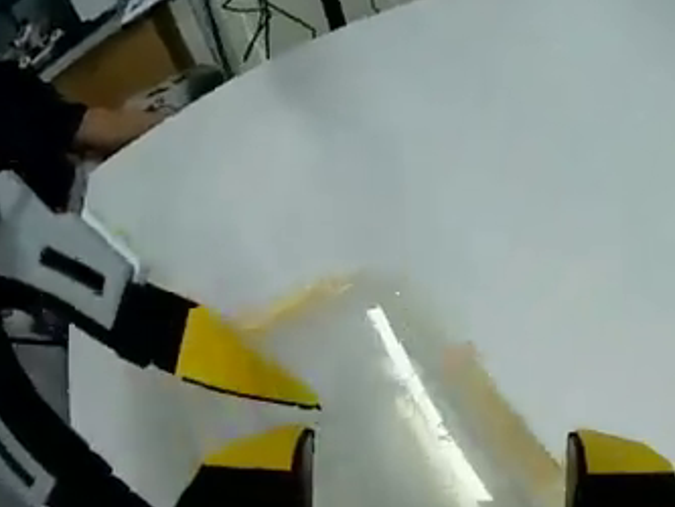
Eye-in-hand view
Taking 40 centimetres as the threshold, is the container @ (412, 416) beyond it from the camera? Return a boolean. false
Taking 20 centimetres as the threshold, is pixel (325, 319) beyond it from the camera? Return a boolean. true
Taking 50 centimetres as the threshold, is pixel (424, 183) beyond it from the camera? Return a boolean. false
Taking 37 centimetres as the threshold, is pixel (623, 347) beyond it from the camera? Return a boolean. false
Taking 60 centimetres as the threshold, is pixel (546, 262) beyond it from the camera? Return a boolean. false
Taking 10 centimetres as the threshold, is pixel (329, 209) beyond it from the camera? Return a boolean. true
